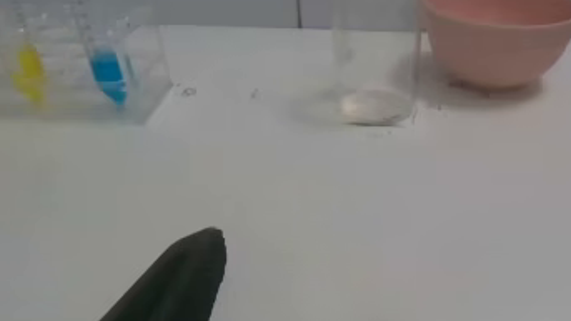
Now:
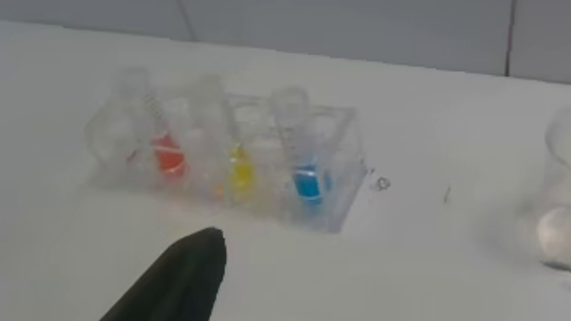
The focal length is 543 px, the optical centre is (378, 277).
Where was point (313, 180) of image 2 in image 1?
[113, 59]
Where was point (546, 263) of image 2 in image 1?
[353, 123]
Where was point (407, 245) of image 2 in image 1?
[217, 123]
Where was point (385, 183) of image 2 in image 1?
[191, 91]
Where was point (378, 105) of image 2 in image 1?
[181, 46]
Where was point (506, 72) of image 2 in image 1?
[300, 23]
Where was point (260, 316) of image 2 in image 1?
[57, 183]
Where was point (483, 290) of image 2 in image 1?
[297, 143]
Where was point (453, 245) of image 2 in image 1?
[264, 120]
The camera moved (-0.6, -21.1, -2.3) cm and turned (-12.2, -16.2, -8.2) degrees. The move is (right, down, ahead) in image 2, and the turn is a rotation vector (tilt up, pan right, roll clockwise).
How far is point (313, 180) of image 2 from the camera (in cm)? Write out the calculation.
In image 1: (113, 59)
Lens distortion: small
Without the rotation = (113, 59) rotated by (12.2, 16.2, 8.2) degrees = (306, -90)
Shift in y = -90 − 180 = -270 px
Pixels from centre = -90 − 277 = -367 px
Depth = (focal length × move down − pixels from centre × move ahead) / shift = (543 × (-21.1) − (-367) × (-2.3)) / (-270) = (-11457.3 − 844.1) / (-270) = -12301.4 / (-270) = 45.6 cm
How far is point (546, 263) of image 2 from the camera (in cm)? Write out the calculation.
In image 1: (353, 123)
Lens distortion: small
Without the rotation = (353, 123) rotated by (12.2, 16.2, 8.2) degrees = (549, -11)
Shift in y = -11 − 263 = -274 px
Pixels from centre = -11 − 277 = -288 px
Depth = (focal length × move down − pixels from centre × move ahead) / shift = (543 × (-21.1) − (-288) × (-2.3)) / (-274) = (-11457.3 − 662.4) / (-274) = -12119.7 / (-274) = 44.2 cm
